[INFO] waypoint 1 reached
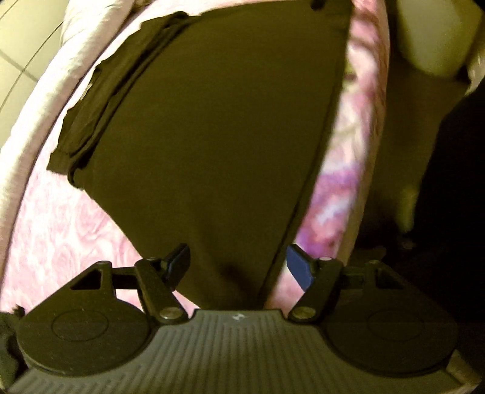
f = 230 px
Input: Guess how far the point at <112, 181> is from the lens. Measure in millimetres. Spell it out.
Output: two hundred forty-three millimetres
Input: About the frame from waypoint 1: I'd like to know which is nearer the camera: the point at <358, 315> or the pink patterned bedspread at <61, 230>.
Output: the point at <358, 315>
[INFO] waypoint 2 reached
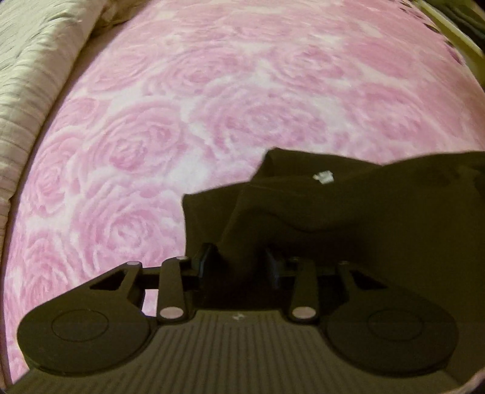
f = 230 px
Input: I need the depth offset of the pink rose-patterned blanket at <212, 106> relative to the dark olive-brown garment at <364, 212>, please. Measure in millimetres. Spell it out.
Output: seventy-eight millimetres
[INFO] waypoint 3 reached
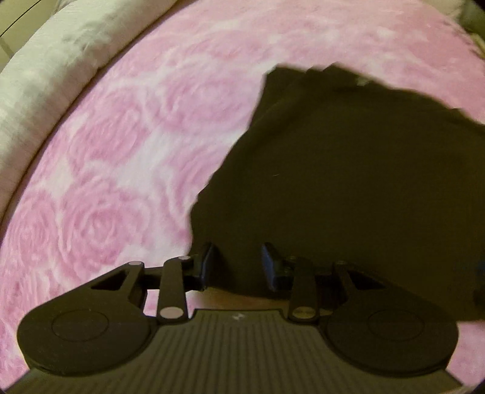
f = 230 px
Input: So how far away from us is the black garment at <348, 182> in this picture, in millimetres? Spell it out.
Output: one hundred sixty-one millimetres
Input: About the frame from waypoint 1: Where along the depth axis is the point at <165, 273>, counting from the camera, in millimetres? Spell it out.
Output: ninety-nine millimetres
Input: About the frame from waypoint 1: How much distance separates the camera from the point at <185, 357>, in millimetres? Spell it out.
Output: forty-three millimetres
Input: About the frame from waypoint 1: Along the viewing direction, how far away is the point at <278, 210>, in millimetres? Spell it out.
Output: one hundred fifty-six millimetres
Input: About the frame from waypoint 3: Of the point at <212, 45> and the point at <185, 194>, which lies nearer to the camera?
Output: the point at <185, 194>
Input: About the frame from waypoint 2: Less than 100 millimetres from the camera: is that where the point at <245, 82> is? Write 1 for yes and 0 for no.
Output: 0
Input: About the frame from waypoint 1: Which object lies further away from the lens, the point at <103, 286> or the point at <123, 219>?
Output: the point at <123, 219>
